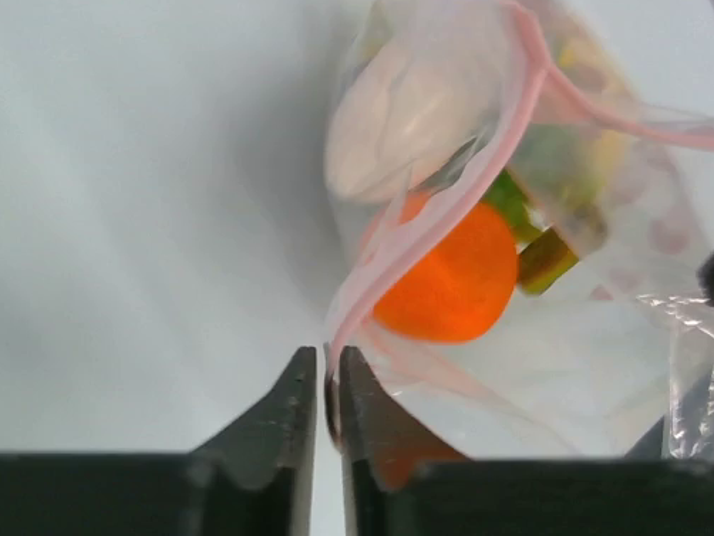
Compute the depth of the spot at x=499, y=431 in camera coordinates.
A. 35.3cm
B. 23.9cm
A. 35.3cm
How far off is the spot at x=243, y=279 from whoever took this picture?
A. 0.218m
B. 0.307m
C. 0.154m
B. 0.307m
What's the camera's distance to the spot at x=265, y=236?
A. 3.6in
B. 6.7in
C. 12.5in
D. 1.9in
C. 12.5in
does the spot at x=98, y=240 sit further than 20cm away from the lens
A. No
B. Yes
B. Yes
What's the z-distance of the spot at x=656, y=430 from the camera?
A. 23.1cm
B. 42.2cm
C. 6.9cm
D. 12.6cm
B. 42.2cm
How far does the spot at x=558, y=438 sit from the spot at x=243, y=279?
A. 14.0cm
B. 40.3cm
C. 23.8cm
C. 23.8cm
